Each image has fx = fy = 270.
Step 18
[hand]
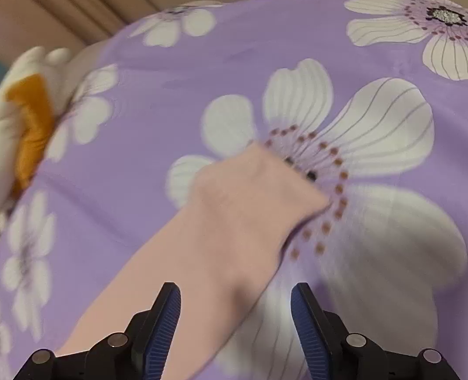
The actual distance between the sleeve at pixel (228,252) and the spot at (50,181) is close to 40 centimeters.
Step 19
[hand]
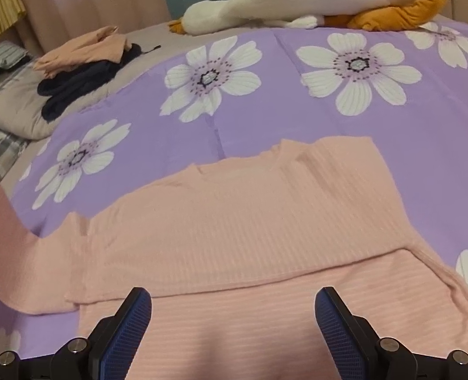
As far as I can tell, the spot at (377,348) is 6 centimeters from the camera.
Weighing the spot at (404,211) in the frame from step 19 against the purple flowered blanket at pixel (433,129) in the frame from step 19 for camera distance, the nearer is the spot at (404,211) in the frame from step 19.
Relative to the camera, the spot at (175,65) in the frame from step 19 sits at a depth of 57 centimeters.
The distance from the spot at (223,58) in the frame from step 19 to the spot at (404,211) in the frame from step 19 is 47 centimeters.
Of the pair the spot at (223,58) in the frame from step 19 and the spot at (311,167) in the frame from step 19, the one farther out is the spot at (223,58) in the frame from step 19.
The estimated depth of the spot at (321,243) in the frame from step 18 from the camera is 15 centimeters.
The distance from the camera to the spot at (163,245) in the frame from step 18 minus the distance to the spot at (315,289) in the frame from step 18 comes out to 8 centimeters.
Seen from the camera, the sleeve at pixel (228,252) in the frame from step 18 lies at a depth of 18 centimeters.
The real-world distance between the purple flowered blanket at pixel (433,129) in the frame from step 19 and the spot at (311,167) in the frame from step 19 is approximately 20 centimeters.
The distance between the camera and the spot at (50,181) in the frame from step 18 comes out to 40 centimeters.
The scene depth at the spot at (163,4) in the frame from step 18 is 109 centimeters.
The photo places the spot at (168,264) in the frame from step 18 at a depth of 21 centimeters.
